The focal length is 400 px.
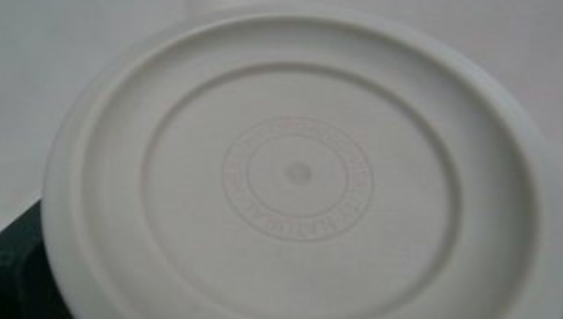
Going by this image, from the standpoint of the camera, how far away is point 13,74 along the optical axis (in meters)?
0.119

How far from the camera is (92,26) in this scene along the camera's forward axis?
5.39 inches

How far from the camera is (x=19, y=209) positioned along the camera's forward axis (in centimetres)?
14.3

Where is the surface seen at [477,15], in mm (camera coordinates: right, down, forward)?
(58, -43, 125)

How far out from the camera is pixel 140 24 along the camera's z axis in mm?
155

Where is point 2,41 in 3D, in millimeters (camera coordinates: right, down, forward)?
(-84, -36, 113)

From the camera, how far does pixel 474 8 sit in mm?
124

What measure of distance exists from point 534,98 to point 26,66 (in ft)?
0.524

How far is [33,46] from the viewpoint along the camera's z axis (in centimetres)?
12.2

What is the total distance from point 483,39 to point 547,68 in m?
0.019

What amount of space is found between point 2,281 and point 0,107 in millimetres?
80

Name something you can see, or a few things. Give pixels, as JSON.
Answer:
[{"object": "round off-white plate", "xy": [310, 198]}]

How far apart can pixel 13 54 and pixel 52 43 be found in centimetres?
1.3

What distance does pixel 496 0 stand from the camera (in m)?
0.121

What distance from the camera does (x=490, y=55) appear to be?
12.9 centimetres
